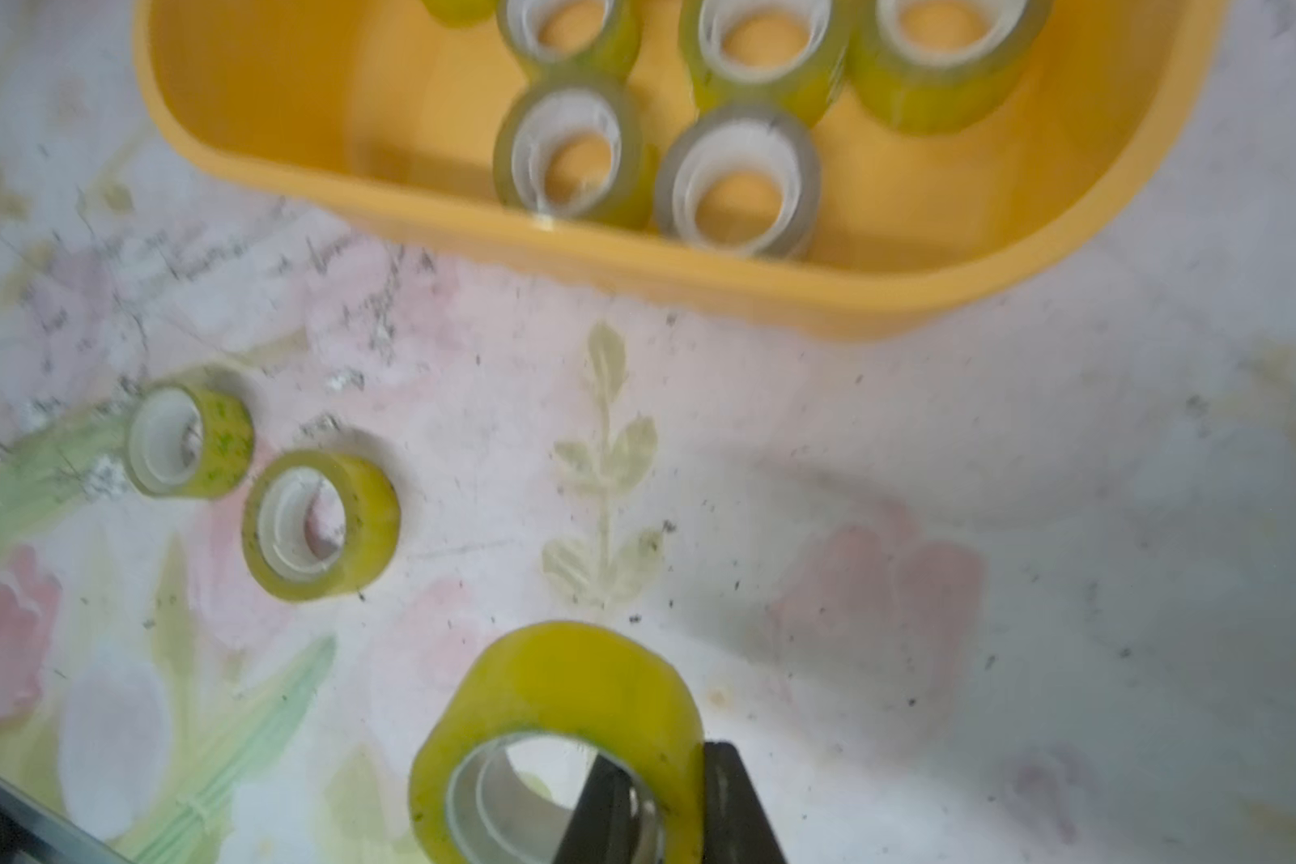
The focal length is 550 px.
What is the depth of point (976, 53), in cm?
14.2
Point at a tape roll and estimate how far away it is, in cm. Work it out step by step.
Location: (303, 572)
Edge pixels: (243, 518), (396, 536)
Span in the image = sqrt((396 - 243)^2 + (536 - 518)^2) = 154 px
True span: about 5.2 cm
Distance = focal length * true span / span in the image = 550 * 5.2 / 154 = 18.6 cm
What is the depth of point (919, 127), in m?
0.158
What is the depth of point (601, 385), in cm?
18.0
